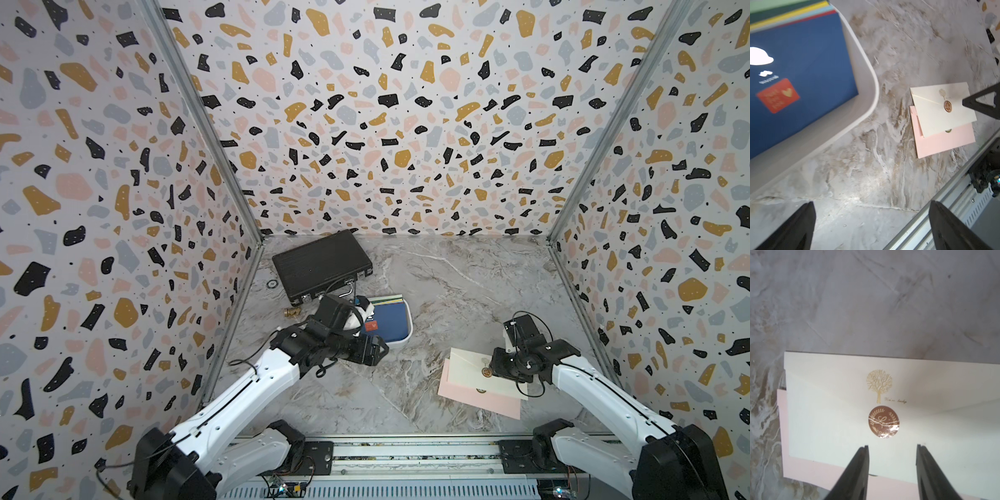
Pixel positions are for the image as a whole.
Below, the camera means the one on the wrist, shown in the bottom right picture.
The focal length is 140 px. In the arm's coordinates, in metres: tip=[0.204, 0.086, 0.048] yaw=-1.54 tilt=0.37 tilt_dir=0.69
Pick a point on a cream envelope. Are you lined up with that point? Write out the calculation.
Cream envelope: at (933, 401)
Going straight down, the gripper lands at: (903, 424)
Offset right in the image ≈ 0.027 m
Offset up in the image ≈ 0.023 m
Image right, in the arm's axes = (cos(yaw), sin(yaw)) = (cos(-1.54), sin(-1.54)) = (0.031, -1.000)
Image up, in the arm's axes = (-sin(yaw), cos(yaw)) = (1.000, 0.031)
Move = offset right × image right + offset up × image up = 0.027 × (0.031, -1.000) + 0.023 × (1.000, 0.031) = (0.024, -0.026) m
Target = tip + move = (0.204, 0.086) + (0.024, -0.026) = (0.228, 0.060) m
Length of the move = √(0.024² + (-0.026)²) = 0.035 m
Lined up (within 0.02 m)? 0.035 ≥ 0.02, so no
